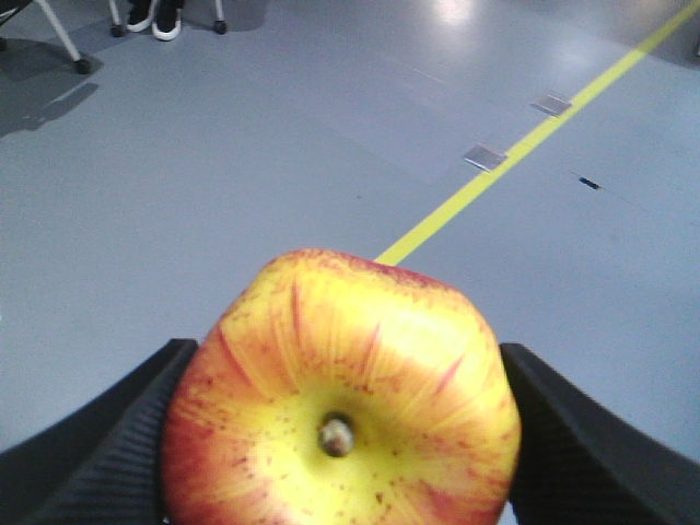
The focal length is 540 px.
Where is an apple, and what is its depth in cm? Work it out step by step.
Pixel: (343, 398)
Edge pixels: (177, 387), (509, 387)
Span in the image = 509 − 177 = 332 px
Physical span ≈ 6.3 cm
Distance = focal length × physical span / span in the image = 540 × 6.3 / 332 = 10.2 cm
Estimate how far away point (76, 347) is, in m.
1.344
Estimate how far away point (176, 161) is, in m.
1.838
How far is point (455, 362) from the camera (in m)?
0.100
